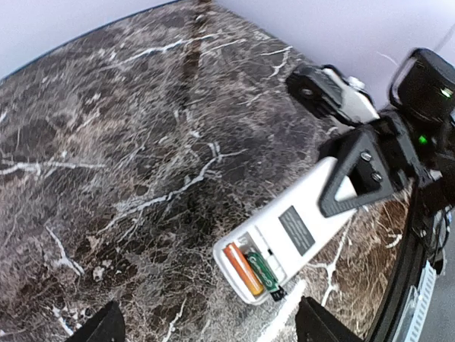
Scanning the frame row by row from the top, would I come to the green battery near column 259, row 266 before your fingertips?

Yes.

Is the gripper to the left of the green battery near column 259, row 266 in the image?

yes

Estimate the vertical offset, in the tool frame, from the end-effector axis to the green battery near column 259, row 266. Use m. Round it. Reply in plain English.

The up/down move of the end effector in its own frame that lines it up with the green battery near column 259, row 266 is 0.04 m down.

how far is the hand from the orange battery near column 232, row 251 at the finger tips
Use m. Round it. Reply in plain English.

The separation between the fingertips and the orange battery near column 232, row 251 measures 0.08 m.

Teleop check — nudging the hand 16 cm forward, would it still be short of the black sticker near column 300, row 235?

no

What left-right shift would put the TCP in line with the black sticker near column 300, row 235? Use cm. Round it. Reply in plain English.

The sideways correction needed to align the end effector with the black sticker near column 300, row 235 is 7 cm right.

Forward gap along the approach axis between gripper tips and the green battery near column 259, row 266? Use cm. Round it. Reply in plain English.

To be level with the green battery near column 259, row 266, the gripper must still advance 7 cm.

